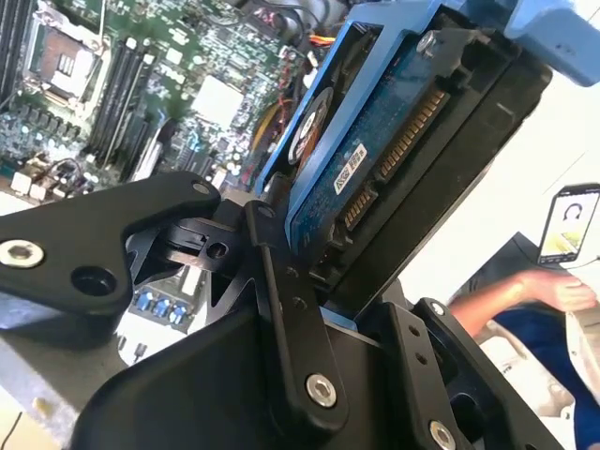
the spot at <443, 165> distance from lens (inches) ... 3
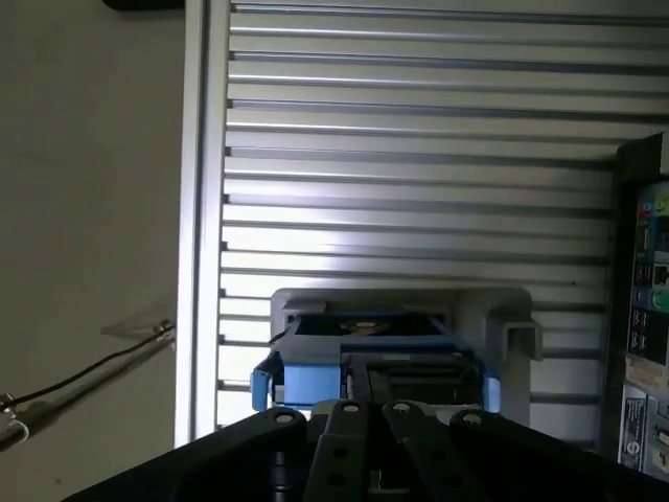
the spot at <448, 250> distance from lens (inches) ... 13
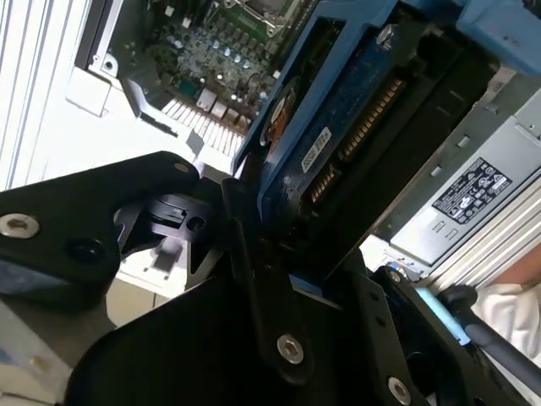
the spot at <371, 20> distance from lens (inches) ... 4
